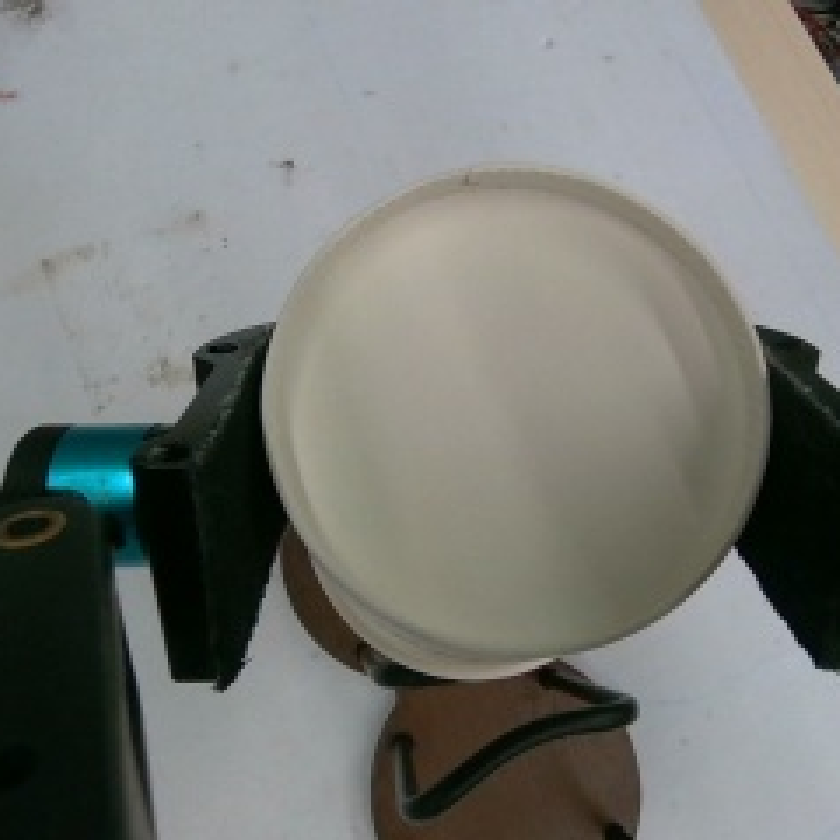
gripper opening for the white cup ... 59 mm.
the white cup distance from lens ... 95 mm.
